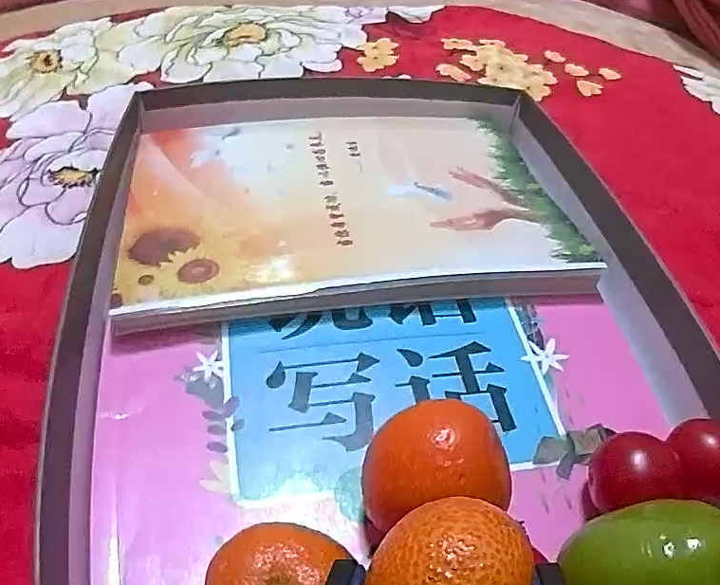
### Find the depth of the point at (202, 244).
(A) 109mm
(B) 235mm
(B) 235mm

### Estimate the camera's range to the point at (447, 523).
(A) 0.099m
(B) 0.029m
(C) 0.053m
(A) 0.099m

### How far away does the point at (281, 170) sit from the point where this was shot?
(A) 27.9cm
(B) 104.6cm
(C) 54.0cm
(A) 27.9cm

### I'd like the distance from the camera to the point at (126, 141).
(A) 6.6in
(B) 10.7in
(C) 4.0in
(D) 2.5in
(B) 10.7in

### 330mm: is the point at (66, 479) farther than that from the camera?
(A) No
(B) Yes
(A) No

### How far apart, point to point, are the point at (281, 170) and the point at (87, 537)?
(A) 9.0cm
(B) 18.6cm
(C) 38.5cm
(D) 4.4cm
(B) 18.6cm

